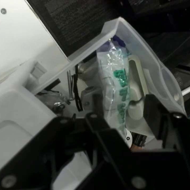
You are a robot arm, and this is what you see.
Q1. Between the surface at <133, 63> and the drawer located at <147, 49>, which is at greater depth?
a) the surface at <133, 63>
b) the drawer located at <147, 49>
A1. a

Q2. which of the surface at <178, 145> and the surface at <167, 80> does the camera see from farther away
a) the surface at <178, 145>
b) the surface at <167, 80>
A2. b

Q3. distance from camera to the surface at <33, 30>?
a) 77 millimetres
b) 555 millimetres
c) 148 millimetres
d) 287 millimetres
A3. d

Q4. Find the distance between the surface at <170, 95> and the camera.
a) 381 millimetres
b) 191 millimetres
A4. b

